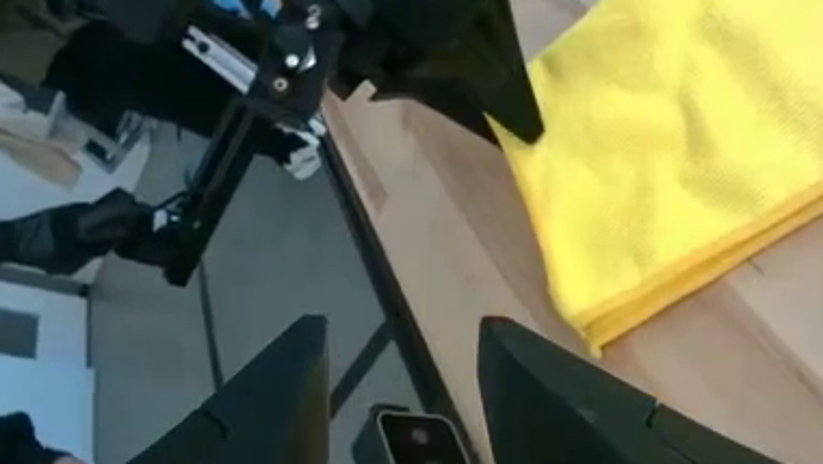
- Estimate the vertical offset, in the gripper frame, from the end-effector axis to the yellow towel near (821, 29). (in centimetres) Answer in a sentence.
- The TCP, moving up or down in gripper coordinates to center on the yellow towel near (821, 29), needs to go 3.3 centimetres up.
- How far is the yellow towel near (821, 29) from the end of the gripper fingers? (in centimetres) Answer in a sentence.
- The separation between the fingertips and the yellow towel near (821, 29) measures 22.6 centimetres.
